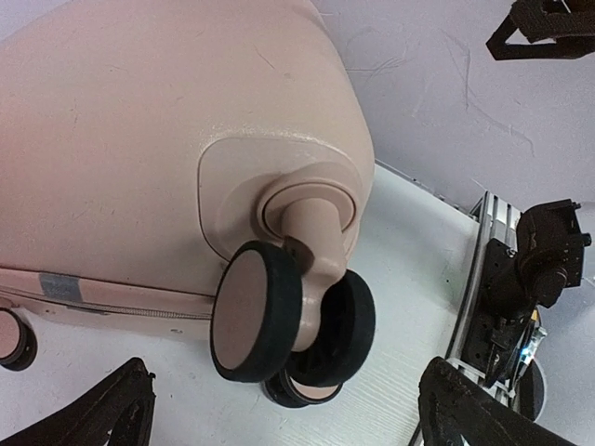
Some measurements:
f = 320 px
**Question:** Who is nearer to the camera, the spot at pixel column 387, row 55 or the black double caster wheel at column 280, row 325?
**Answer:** The black double caster wheel at column 280, row 325

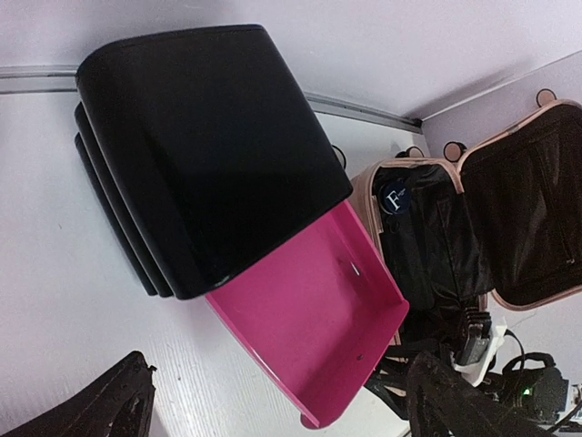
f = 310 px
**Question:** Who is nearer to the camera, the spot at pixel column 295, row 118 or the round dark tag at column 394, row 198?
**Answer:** The spot at pixel column 295, row 118

